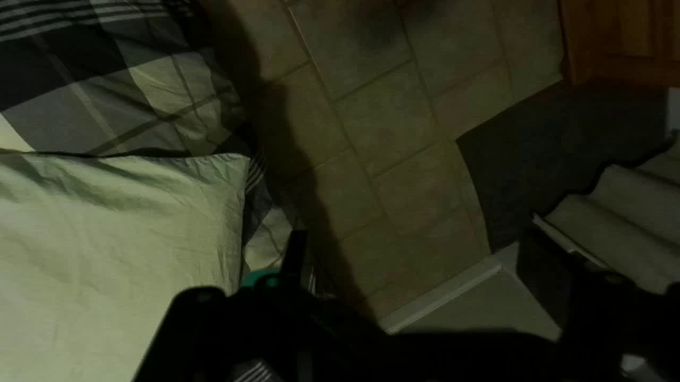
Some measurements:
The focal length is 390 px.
Query: Estimate depth: point x=271, y=150.
Result: Depth: 124.2 cm.
Query: Estimate depth: the pillow @ x=106, y=254.
Result: Depth: 47.2 cm.
Query: Estimate depth: point x=235, y=32.
Result: Depth: 108.3 cm.
Query: Estimate depth: point x=84, y=355.
Result: Depth: 49.4 cm.
Query: Estimate depth: point x=487, y=158.
Result: Depth: 143.9 cm.
Query: Estimate depth: point x=652, y=58.
Result: Depth: 112.4 cm.
